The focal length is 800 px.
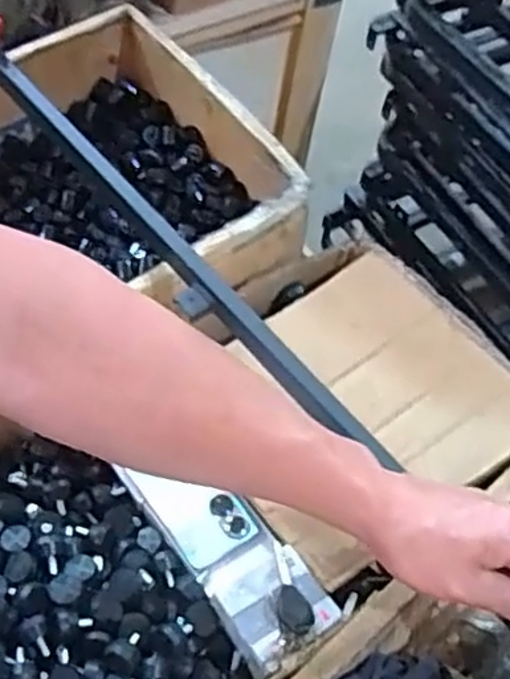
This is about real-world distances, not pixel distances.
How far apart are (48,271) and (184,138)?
1.957 feet

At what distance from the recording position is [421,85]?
147.9cm

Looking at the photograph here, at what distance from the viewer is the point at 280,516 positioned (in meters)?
0.71

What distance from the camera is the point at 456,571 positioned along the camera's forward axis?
0.50 metres

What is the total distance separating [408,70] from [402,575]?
115.8 cm

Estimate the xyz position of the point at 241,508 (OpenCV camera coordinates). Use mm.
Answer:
(-12, 156, 724)

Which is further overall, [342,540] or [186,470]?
[342,540]

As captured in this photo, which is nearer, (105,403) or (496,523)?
(105,403)

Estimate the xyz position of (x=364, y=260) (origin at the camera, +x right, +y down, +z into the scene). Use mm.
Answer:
(107, -75, 834)

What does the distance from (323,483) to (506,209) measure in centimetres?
104.5

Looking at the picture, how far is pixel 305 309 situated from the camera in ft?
2.69

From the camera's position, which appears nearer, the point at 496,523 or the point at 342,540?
the point at 496,523

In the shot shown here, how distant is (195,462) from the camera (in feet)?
1.52

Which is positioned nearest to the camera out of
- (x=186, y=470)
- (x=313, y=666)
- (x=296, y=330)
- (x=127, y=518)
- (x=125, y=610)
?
(x=186, y=470)

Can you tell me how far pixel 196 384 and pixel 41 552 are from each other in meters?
0.30

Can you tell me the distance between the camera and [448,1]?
1435 millimetres

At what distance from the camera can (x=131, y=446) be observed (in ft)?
1.46

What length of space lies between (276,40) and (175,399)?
1.26m

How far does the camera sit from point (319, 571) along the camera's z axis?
2.191 ft

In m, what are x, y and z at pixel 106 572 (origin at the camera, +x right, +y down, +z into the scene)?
(-0.129, 0.203, 0.671)

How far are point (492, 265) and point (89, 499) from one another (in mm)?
991

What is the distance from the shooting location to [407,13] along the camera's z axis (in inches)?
57.08

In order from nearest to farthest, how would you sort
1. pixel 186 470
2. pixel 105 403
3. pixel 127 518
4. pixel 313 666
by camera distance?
pixel 105 403 < pixel 186 470 < pixel 313 666 < pixel 127 518
